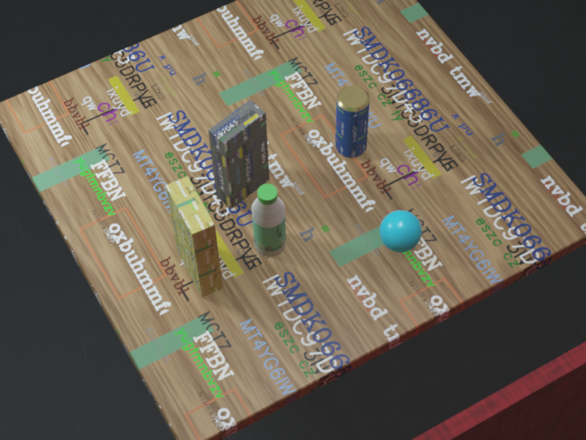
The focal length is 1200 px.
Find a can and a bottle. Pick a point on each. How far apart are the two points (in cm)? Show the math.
Can: pixel (351, 121), depth ≈ 193.0 cm
Bottle: pixel (269, 222), depth ≈ 183.0 cm
Difference across the image ≈ 20.8 cm
Depth difference = 193.0 - 183.0 = 10.0 cm
Straight-line distance = sqrt(difference across the image^2 + depth difference^2) = sqrt(20.8^2 + 10.0^2) = 23.1 cm
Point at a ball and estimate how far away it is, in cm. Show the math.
Location: (401, 231)
Edges: (379, 231), (421, 231)
Size in pixels = 421 - 379 = 42 px
Real size ≈ 6.5 cm
Depth = focal length * real size / size in pixels = 1200 * 6.5 / 42 = 185.7 cm
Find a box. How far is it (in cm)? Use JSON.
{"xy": [239, 153], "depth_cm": 186.8}
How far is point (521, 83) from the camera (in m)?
3.009
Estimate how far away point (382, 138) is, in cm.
204.1
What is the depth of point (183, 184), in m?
1.769
